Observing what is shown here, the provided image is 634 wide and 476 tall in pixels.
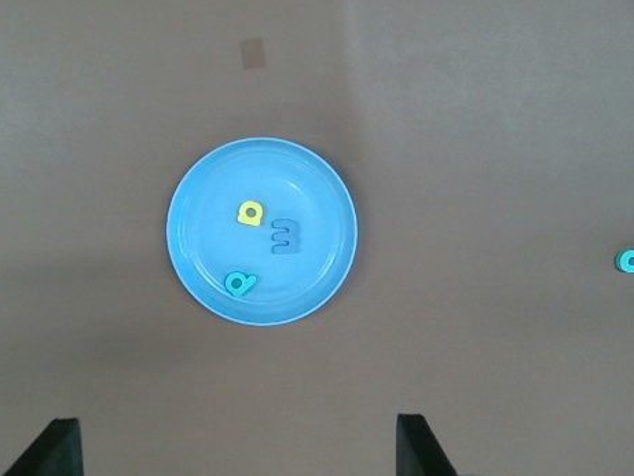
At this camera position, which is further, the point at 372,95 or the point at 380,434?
the point at 380,434

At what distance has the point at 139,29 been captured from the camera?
1.750 ft

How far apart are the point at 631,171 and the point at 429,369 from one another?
302 millimetres

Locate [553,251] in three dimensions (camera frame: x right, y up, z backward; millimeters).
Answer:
(254, -14, -596)

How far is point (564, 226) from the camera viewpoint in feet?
1.944

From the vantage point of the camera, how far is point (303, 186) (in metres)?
0.566

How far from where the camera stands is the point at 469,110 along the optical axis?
1.862 feet

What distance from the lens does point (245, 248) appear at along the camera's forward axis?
57.3cm

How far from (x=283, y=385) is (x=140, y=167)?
0.948 ft

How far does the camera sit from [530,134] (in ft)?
1.886

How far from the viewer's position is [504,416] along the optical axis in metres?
0.622

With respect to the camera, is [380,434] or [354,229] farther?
[380,434]

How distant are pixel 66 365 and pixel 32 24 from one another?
373 mm

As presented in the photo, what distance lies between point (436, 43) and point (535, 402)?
1.345 feet

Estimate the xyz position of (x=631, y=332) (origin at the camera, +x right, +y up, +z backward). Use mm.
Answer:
(346, -103, -614)

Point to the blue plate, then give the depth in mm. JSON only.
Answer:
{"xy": [319, 194], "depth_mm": 568}

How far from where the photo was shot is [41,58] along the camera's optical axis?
0.532 m
